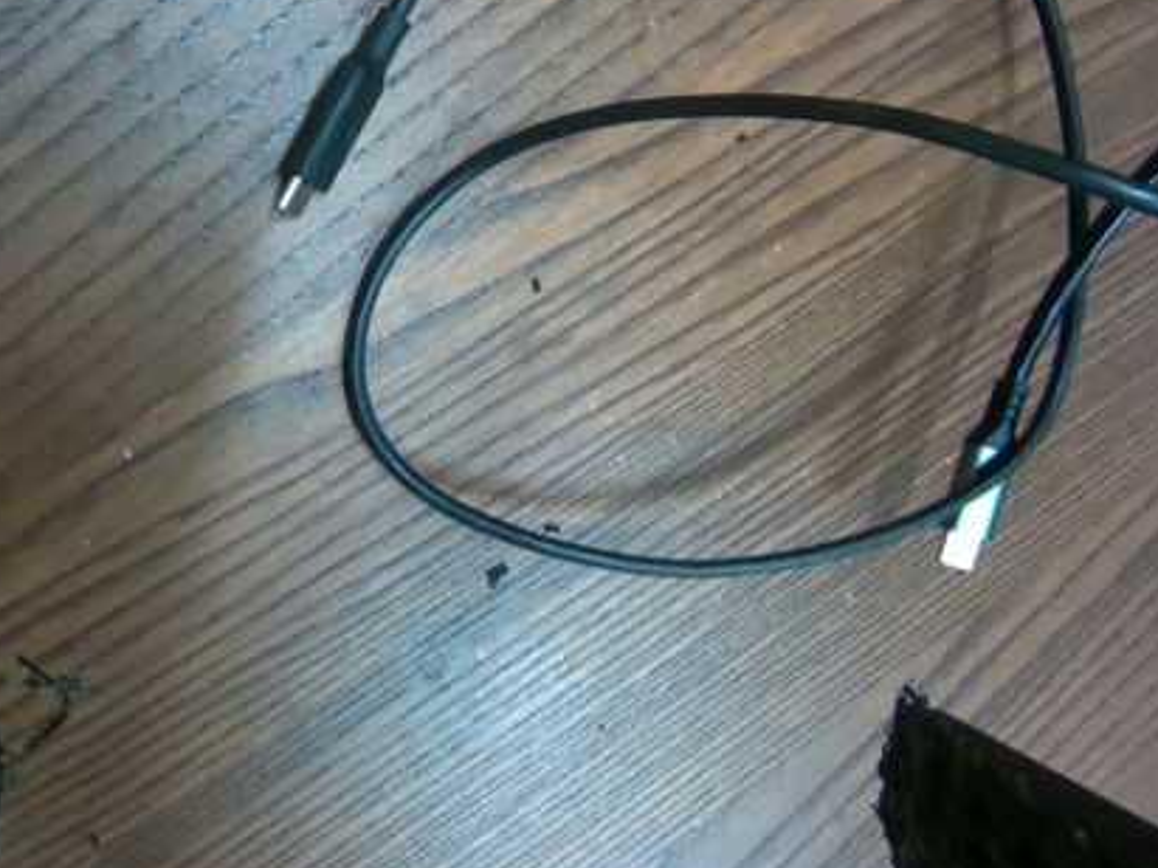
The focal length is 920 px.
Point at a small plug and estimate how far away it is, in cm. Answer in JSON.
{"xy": [347, 97], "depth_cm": 17.2}
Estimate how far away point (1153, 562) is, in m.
0.260
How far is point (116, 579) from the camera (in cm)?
18.1
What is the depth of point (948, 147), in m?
0.212
